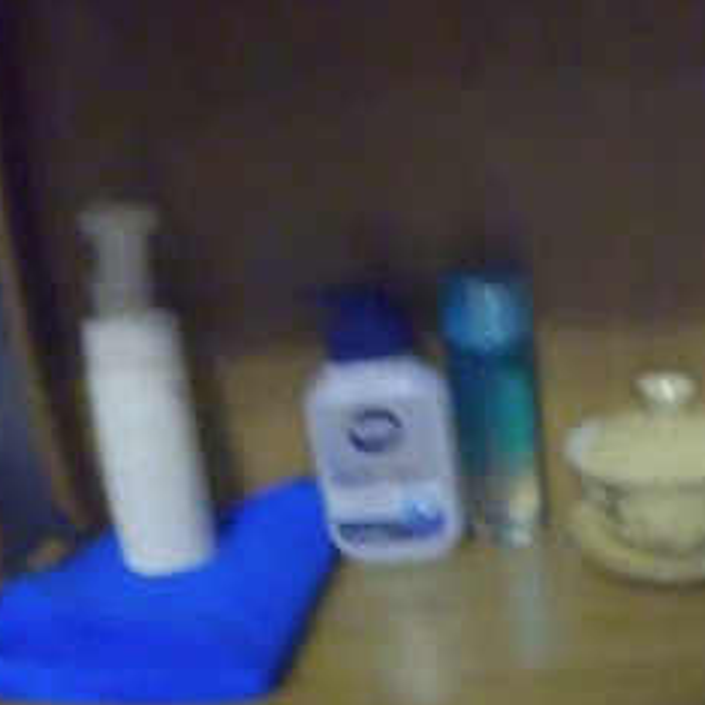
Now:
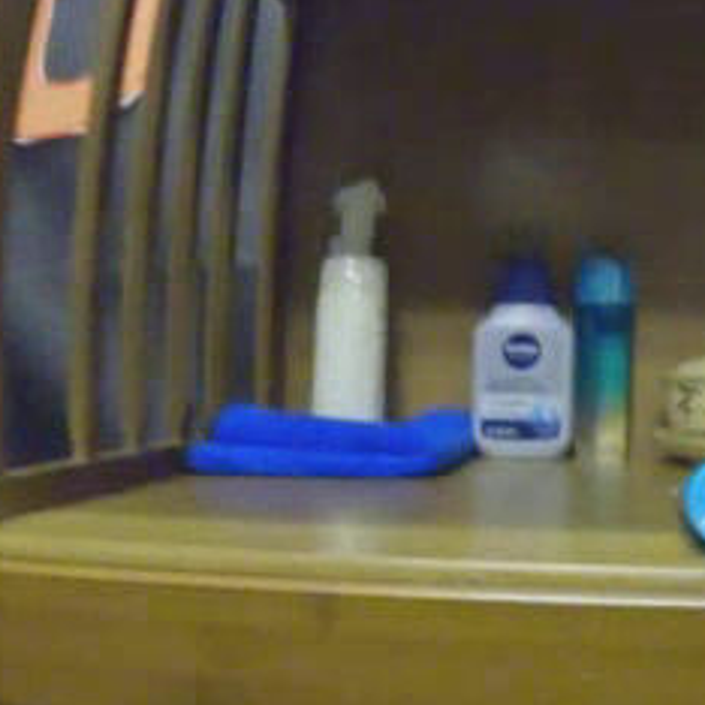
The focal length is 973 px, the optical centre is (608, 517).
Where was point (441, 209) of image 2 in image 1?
[241, 192]
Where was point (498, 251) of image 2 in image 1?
[328, 280]
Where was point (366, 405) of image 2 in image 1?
[185, 536]
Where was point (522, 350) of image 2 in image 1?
[376, 430]
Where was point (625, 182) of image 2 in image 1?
[502, 140]
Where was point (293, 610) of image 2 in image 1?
out of view
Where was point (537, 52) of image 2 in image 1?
out of view
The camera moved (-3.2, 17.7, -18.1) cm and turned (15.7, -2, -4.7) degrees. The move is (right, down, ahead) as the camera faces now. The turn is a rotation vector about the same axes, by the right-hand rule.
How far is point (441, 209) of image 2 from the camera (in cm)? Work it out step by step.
Match in image 1: (241, 192)
Lens distortion: too large to triangulate
Depth ≈ 61.7 cm
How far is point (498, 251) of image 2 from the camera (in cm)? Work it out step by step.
Match in image 1: (328, 280)
Lens distortion: too large to triangulate
Depth ≈ 62.0 cm
